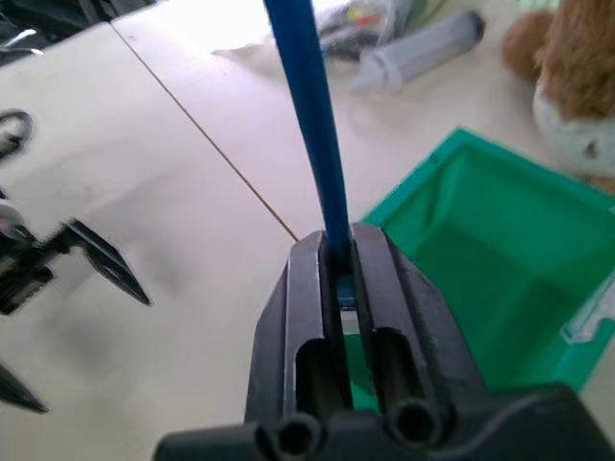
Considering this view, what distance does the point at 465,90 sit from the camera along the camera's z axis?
377mm

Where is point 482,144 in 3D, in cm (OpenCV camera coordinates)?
(10.3, -4.9, 21.6)

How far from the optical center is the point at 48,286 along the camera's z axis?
0.843ft

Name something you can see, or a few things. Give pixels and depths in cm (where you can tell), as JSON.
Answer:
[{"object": "cable", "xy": [307, 106]}, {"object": "bin", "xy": [480, 258], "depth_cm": 24.5}]

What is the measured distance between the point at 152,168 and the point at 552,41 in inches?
12.67

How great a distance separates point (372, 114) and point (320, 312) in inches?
13.06

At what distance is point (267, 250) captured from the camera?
0.955 feet

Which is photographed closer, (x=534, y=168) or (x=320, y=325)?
(x=320, y=325)

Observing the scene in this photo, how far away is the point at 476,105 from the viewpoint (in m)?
0.36

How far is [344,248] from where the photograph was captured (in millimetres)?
84

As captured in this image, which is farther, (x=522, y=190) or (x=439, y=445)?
(x=522, y=190)

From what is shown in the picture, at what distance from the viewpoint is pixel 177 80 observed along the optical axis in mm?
449

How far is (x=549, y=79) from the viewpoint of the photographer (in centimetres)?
22.5

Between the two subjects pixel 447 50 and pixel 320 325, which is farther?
pixel 447 50

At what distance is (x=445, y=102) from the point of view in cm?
36.9

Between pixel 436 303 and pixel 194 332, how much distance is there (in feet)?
0.70

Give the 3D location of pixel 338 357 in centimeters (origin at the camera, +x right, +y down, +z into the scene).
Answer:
(0.6, 2.2, 6.6)

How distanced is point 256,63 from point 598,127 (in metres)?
0.36
